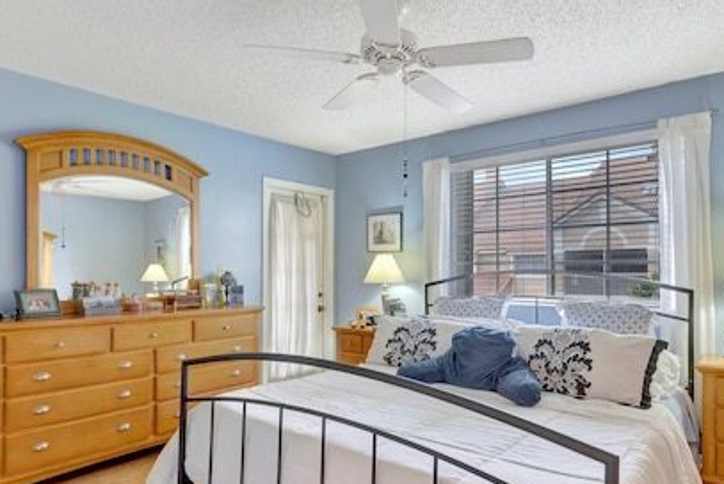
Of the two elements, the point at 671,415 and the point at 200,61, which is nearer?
the point at 671,415

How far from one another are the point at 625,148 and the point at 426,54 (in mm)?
1994

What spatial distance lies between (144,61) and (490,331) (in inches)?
101

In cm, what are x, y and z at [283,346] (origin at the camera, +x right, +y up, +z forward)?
(-74, -104, 469)

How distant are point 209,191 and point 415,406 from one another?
2.82 metres

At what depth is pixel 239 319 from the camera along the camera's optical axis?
12.6ft

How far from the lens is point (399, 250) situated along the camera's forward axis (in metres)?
4.62

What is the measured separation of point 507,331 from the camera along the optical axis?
2.62 metres

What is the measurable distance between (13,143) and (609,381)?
12.4ft

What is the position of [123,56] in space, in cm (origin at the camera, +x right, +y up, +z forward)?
(-136, 106, 300)

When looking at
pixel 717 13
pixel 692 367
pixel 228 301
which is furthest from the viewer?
pixel 228 301

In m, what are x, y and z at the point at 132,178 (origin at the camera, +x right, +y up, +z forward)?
(-1.67, 0.45, 3.75)

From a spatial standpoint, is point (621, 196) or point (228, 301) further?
point (228, 301)

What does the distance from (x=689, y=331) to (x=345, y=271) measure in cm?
322

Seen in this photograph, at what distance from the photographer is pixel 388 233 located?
4.70m

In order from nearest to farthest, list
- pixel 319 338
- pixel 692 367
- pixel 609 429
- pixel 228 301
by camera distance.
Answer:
pixel 609 429
pixel 692 367
pixel 228 301
pixel 319 338

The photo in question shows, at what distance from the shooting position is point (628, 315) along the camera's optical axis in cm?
271

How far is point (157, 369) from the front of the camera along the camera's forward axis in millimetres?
3355

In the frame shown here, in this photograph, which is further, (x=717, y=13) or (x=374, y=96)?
(x=374, y=96)

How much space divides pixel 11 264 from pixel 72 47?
1.40 m

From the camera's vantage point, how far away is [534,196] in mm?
3758

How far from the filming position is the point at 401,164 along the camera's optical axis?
4.67 m

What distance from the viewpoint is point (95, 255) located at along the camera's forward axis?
11.7ft
